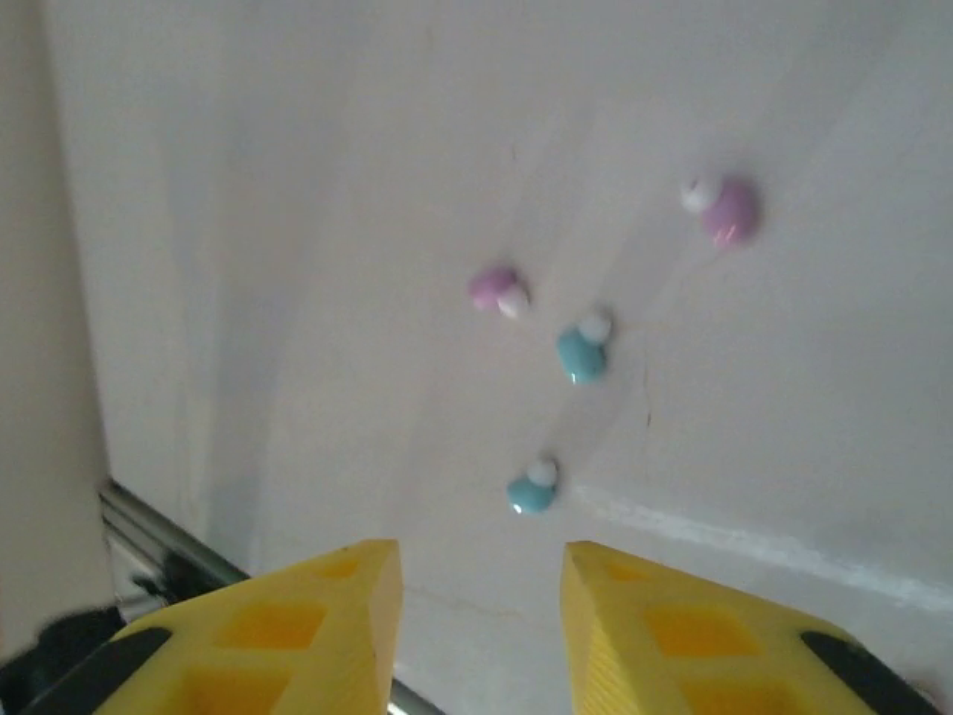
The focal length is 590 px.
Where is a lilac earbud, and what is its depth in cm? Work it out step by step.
Pixel: (725, 201)
Edge pixels: (701, 176), (750, 234)
Size in the image = sqrt((750 - 701)**2 + (234 - 176)**2) = 76 px
Real size ~ 2.4 cm
Distance from the camera = focal length * real size / size in the image = 590 * 2.4 / 76 = 18.6 cm
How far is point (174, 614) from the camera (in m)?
0.067
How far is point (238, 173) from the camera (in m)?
0.383
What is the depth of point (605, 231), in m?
0.217
